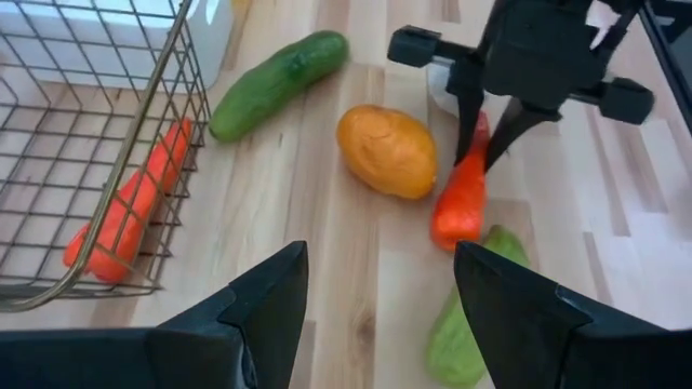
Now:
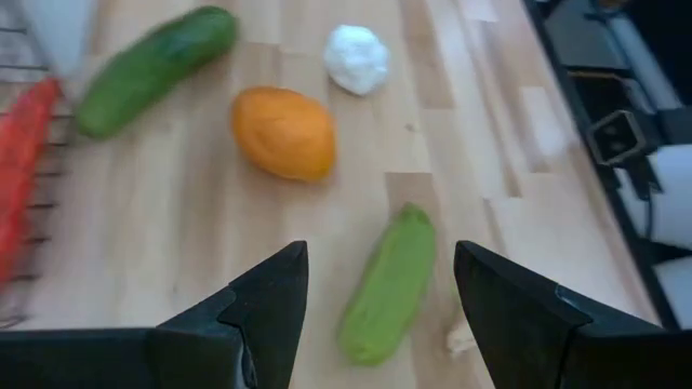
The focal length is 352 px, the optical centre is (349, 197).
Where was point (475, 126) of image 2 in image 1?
[580, 157]
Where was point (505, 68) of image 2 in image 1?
hidden
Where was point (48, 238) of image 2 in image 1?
[180, 224]
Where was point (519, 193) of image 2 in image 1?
[628, 232]
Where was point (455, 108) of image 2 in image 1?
[559, 136]
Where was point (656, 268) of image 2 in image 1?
out of view
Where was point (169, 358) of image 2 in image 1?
on the gripper
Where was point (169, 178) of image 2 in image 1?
[279, 182]
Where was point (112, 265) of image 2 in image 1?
[227, 253]
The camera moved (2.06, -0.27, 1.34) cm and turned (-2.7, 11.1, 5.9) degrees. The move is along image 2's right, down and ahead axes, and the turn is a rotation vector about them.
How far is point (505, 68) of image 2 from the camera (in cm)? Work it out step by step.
Same point in image 1: hidden, so can't triangulate
Estimated depth ≈ 39.9 cm
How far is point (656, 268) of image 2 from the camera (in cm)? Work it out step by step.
Same point in image 1: out of view, so can't triangulate
Estimated depth ≈ 32.4 cm
